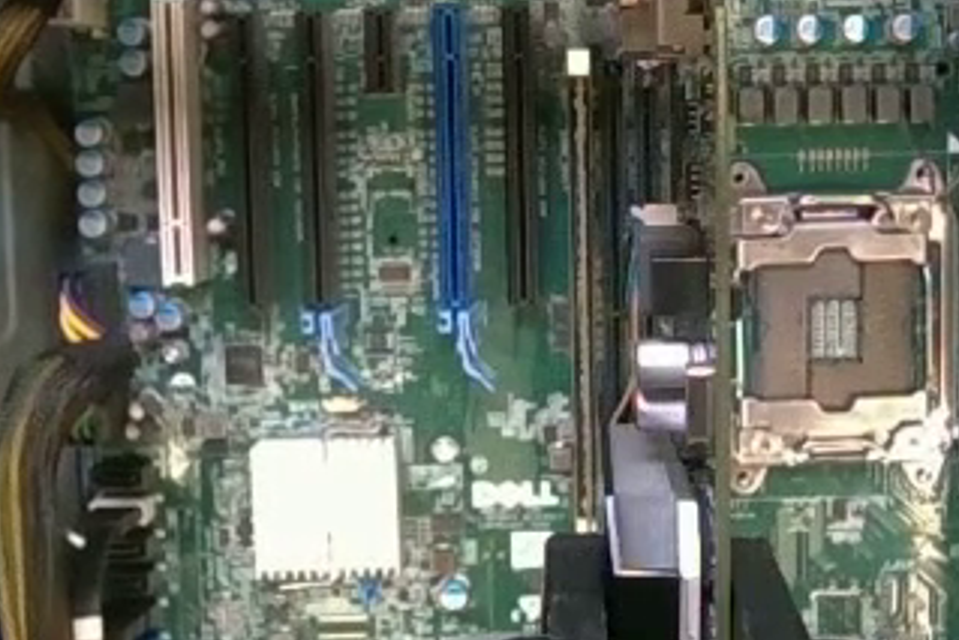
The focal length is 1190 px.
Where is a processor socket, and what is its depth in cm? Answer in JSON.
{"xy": [846, 374], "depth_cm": 36.5}
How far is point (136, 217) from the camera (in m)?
0.359
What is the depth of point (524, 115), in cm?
35.4
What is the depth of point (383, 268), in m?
0.361
